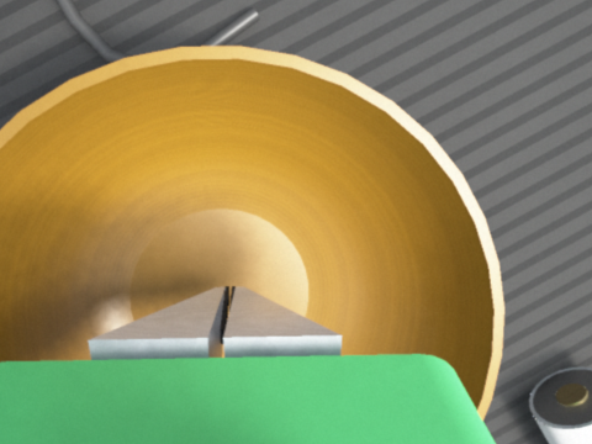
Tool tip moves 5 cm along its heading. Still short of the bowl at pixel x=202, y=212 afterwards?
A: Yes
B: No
B: No
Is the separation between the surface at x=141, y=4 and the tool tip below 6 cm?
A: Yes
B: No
B: No
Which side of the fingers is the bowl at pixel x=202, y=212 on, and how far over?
left 1.1 cm
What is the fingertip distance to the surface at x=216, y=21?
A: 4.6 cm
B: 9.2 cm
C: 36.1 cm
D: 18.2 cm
B: 9.2 cm
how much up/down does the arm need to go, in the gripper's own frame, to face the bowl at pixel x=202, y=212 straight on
up 1.7 cm
